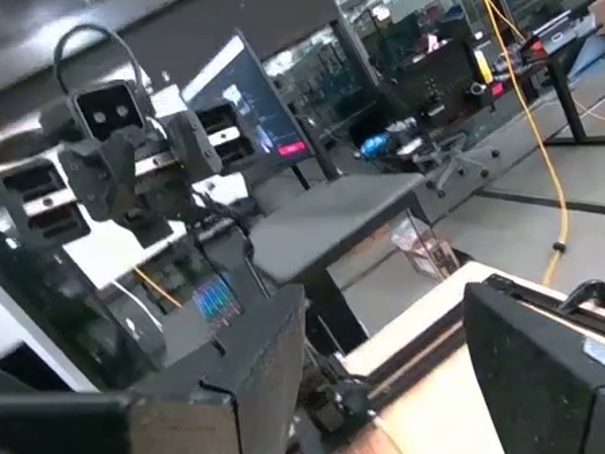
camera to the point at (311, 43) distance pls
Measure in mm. 3552mm
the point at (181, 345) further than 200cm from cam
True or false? False
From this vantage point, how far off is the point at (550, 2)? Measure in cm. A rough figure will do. 401cm
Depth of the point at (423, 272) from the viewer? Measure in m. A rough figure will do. 2.69m
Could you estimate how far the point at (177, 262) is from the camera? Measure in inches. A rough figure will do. 133in
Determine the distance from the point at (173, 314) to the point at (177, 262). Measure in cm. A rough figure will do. 191cm
